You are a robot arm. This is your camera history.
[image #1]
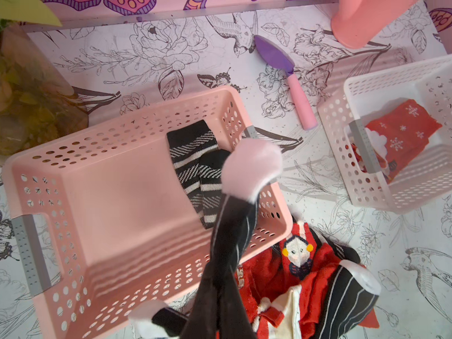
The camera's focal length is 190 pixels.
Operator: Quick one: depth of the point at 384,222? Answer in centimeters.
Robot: 37.9 cm
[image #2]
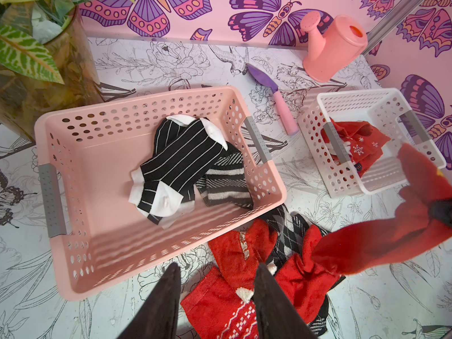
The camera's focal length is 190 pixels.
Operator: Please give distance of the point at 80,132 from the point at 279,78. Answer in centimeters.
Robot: 46.9 cm
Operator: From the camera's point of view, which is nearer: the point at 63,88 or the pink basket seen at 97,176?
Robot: The point at 63,88
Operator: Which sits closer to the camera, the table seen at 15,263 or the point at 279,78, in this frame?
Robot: The table seen at 15,263
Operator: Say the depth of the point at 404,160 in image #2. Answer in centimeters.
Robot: 22.0 cm
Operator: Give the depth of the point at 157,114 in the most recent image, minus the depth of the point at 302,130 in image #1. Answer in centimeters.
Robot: -5.7 cm
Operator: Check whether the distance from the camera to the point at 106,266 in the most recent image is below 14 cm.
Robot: No
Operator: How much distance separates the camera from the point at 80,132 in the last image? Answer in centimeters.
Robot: 27.4 cm
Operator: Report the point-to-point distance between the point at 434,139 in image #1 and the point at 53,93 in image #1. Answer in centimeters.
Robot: 70.1 cm
